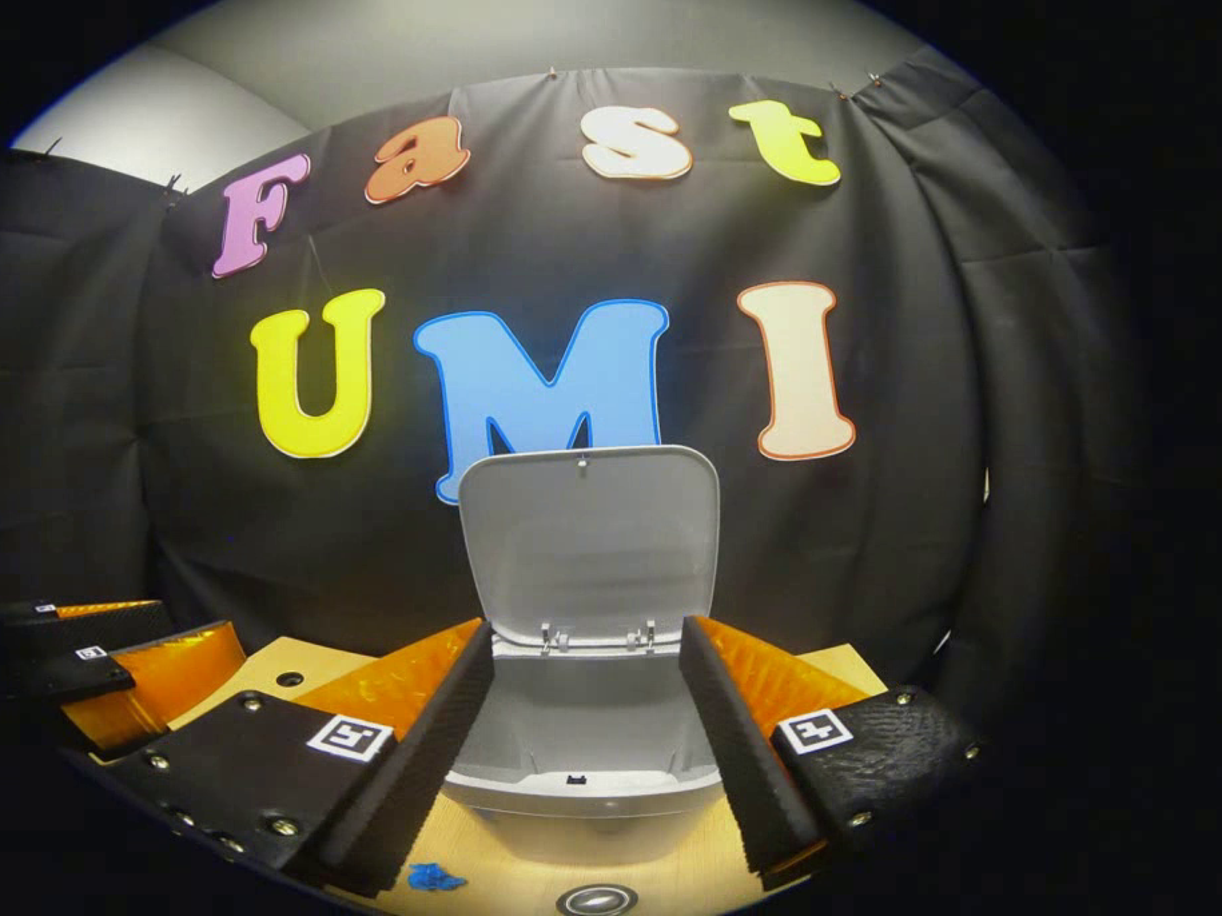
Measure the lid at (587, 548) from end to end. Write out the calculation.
Real span ≈ 19.7 cm
Opposite edges: (468, 553), (716, 543)
Span in pixels = √((716 − 468)² + (553 − 543)²) = 248 px
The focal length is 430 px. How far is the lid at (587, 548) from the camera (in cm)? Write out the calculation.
Distance from the camera = focal length × real span ÷ span in pixels = 430 × 19.7 ÷ 248 = 34.2 cm
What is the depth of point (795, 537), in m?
0.604
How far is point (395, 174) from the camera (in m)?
0.560
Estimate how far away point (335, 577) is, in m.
0.613
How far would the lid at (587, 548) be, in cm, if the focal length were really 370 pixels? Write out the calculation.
Distance from the camera = focal length × real span ÷ span in pixels = 370 × 19.7 ÷ 248 = 29.4 cm
